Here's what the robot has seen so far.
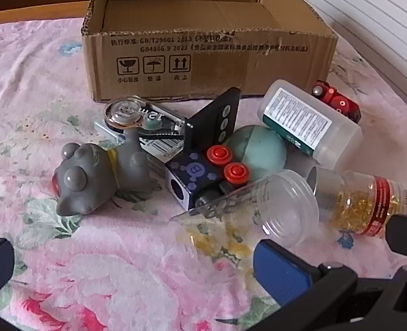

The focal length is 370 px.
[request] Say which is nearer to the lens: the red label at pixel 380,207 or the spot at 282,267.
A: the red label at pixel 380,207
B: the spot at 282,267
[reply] B
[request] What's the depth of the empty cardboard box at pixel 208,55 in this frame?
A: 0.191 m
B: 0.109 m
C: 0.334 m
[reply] C
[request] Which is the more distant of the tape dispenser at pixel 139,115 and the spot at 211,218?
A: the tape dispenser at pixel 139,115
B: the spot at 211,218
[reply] A
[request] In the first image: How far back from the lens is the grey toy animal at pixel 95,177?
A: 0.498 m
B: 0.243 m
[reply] B
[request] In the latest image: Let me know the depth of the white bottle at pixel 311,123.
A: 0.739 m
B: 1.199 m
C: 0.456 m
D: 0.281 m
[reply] D
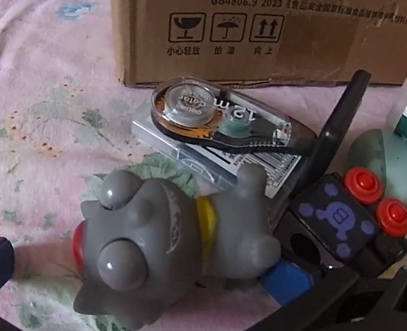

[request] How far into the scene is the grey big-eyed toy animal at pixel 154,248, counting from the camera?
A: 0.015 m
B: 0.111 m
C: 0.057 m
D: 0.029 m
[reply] B
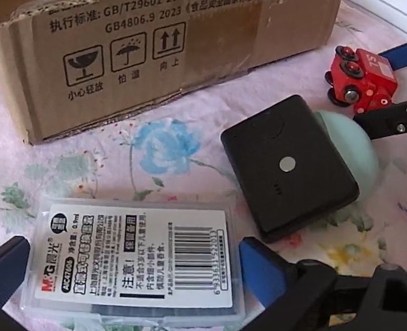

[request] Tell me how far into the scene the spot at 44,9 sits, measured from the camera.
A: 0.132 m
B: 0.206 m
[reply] A
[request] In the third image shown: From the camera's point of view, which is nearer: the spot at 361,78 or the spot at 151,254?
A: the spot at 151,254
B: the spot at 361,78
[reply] A
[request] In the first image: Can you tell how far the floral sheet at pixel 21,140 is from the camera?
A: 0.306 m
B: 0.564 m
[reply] A
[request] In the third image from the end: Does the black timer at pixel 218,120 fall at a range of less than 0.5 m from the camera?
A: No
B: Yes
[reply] B
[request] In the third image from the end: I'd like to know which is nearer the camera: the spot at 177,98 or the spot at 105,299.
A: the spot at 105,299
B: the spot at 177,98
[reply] A
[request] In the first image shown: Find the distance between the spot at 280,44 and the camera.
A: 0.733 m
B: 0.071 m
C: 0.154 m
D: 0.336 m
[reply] D
